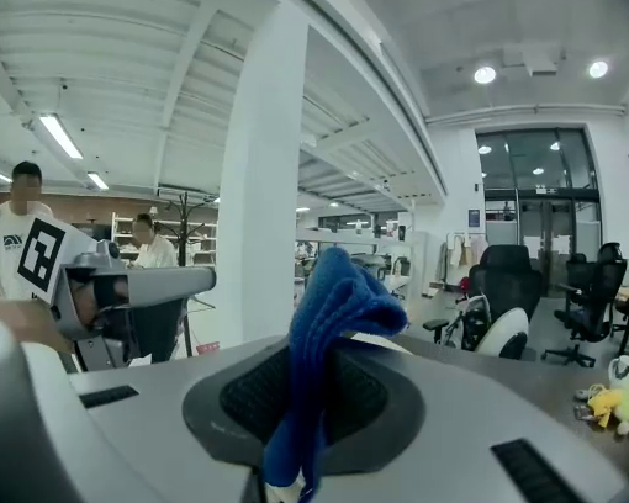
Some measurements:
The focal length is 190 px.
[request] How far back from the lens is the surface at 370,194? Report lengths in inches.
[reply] 62.7
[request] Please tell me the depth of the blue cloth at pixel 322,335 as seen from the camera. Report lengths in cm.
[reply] 8.4
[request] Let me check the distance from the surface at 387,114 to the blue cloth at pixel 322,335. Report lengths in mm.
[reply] 2051
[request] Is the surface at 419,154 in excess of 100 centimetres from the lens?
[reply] Yes.
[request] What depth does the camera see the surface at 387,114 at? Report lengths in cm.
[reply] 146.0
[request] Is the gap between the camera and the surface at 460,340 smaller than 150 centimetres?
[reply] Yes.
